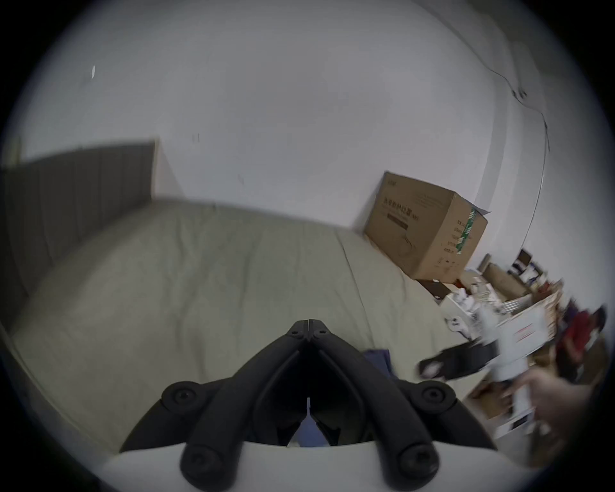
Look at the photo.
Question: Judge whether the spot at <259, 128> lies more than 2m away from the camera. (Y/N)
Answer: N

Question: Judge whether the spot at <447, 268> lies more than 0.37m away from the camera. (Y/N)
Answer: Y

Question: Judge whether the spot at <188, 320> lies more than 0.7m away from the camera. (Y/N)
Answer: N

Question: Judge whether the spot at <255, 113> lies more than 1.7m away from the camera. (Y/N)
Answer: N

